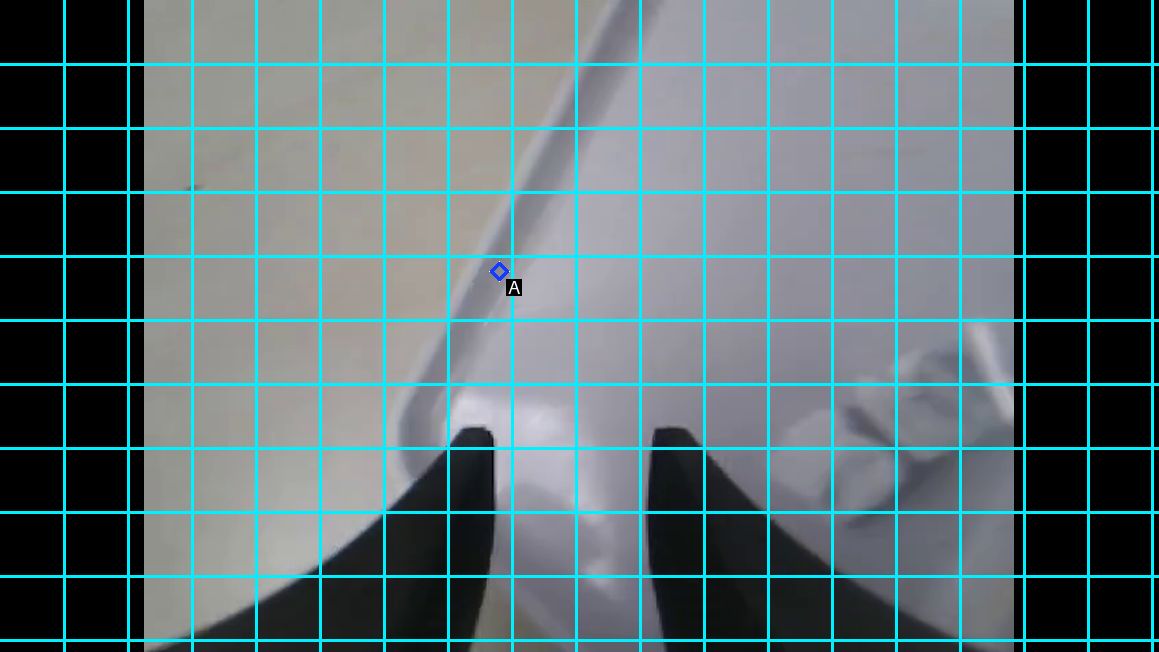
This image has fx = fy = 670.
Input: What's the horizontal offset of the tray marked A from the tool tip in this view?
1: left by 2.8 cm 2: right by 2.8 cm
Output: 1
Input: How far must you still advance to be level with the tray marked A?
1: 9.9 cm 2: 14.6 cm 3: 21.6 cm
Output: 2
